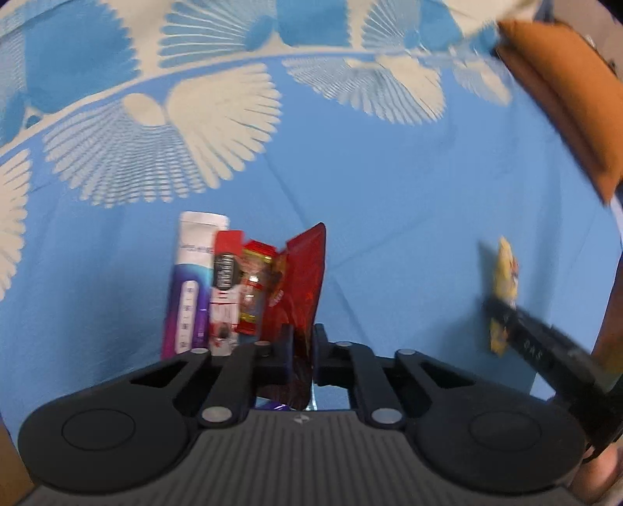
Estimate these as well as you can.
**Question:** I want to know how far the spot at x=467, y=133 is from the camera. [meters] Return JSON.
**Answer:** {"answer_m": 0.342}

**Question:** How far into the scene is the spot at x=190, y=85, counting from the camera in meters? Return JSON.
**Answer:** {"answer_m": 0.255}

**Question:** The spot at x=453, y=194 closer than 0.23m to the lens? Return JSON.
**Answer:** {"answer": false}

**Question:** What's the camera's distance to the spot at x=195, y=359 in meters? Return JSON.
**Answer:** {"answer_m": 0.086}

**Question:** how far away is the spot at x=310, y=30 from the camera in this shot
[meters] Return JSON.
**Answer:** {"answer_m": 0.297}

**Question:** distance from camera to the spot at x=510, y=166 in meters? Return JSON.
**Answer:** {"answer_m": 0.341}

